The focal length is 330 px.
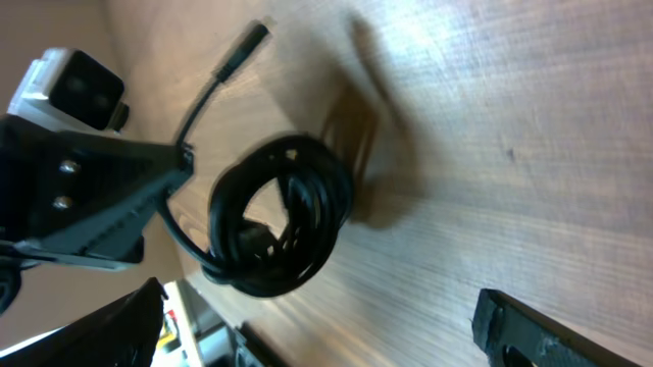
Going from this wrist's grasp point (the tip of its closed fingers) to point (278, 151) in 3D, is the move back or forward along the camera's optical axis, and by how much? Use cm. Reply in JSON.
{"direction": "forward", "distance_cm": 7.8}

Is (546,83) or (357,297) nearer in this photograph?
(546,83)

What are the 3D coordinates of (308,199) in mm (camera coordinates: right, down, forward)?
(-8, 10, 190)

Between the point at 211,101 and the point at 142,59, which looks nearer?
the point at 211,101

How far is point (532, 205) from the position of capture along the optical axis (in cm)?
14.0

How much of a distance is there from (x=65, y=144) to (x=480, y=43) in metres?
0.209

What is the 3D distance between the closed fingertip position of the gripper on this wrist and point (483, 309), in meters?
0.046

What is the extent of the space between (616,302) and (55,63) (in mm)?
309

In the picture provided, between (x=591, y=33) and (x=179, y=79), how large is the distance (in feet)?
1.466

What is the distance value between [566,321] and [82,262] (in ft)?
0.808

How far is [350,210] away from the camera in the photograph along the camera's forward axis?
23.1 cm

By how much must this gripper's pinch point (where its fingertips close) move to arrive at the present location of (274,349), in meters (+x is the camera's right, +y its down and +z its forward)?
(-0.068, 0.201, 0.372)

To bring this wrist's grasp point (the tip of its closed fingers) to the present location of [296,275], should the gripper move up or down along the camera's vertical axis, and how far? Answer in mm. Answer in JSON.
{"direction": "down", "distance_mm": 22}

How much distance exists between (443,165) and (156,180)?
145mm

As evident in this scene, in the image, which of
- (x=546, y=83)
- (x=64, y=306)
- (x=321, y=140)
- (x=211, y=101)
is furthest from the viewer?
(x=64, y=306)

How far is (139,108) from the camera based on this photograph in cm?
69.2

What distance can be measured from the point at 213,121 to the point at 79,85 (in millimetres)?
184

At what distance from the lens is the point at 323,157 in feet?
0.606

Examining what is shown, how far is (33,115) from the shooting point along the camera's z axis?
0.195 metres

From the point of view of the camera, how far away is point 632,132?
4.27 inches

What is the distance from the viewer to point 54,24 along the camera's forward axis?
66.4 centimetres

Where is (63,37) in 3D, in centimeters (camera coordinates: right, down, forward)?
(-53.5, -30.0, 67.5)

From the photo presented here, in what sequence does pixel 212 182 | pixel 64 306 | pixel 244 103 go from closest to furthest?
1. pixel 244 103
2. pixel 212 182
3. pixel 64 306

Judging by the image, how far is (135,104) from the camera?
0.715 meters

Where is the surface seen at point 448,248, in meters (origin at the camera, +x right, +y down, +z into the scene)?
(0.068, 0.036, 0.181)

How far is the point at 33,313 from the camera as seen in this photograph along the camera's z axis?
2.261ft

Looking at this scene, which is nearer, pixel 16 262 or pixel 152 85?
pixel 16 262
